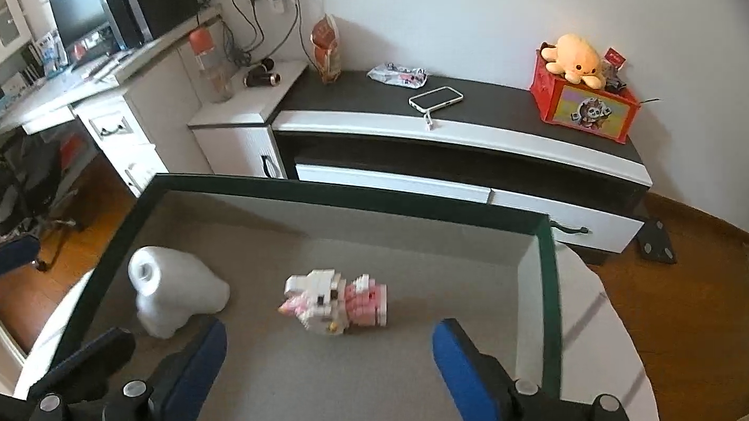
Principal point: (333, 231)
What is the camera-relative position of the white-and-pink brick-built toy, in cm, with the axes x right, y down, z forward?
(0.0, 3.2, 15.7)
